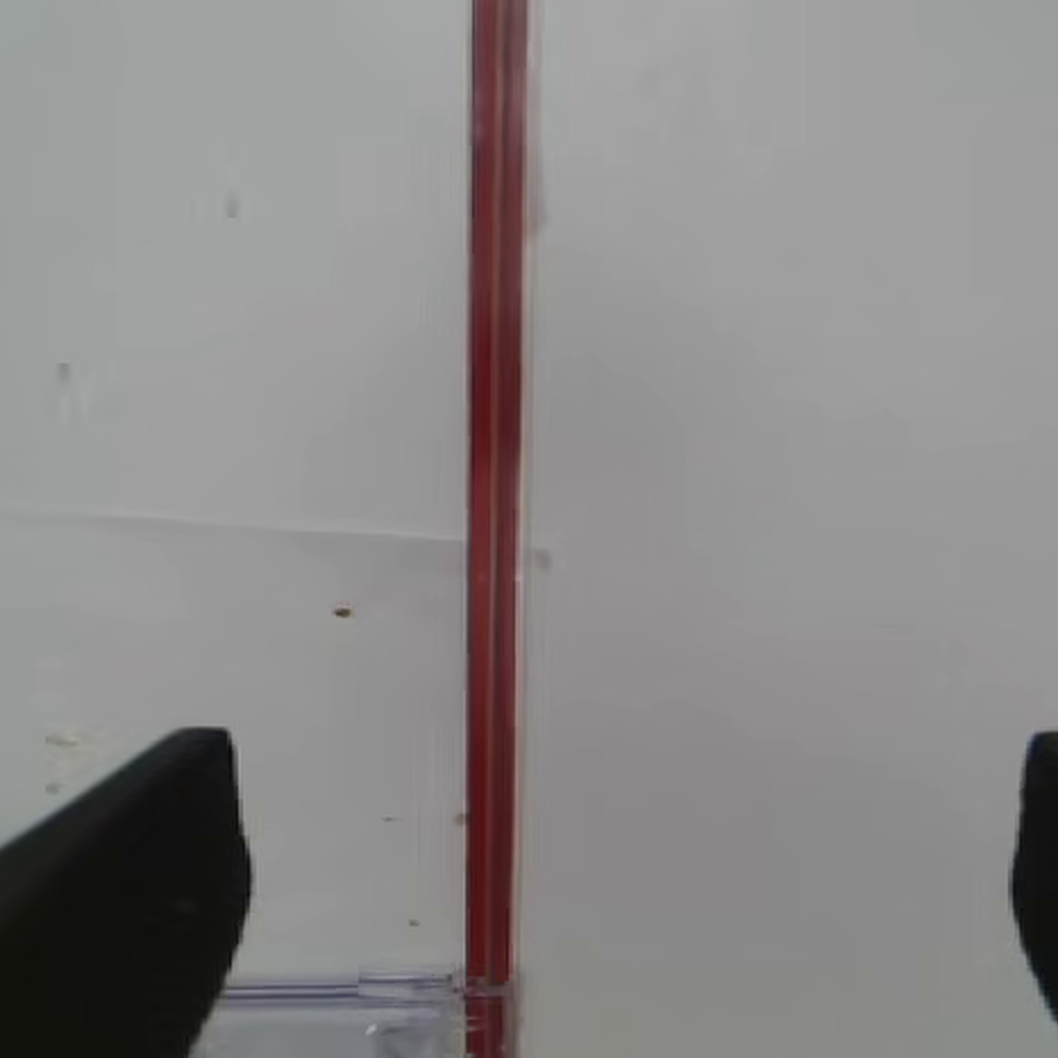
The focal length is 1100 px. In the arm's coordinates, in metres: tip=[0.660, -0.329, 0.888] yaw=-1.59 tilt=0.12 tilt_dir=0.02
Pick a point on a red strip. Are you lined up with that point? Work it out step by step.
Red strip: at (498, 187)
Where the gripper would land: (630, 522)
Offset right in the image ~ -0.026 m
Offset up in the image ~ 0.067 m
Image right, in the arm's axes = (cos(yaw), sin(yaw)) = (cos(-1.59), sin(-1.59)) = (-0.019, -1.000)
Image up, in the arm's axes = (-sin(yaw), cos(yaw)) = (1.000, -0.019)
Move = offset right * image right + offset up * image up = -0.026 * (-0.019, -1.000) + 0.067 * (1.000, -0.019) = (0.067, 0.025) m
New position = tip + move = (0.660, -0.329) + (0.067, 0.025) = (0.727, -0.304) m
Length of the move = sqrt(0.067**2 + 0.025**2) = 0.072 m
Lined up (within 0.02 m)? 0.072 >= 0.02, so no
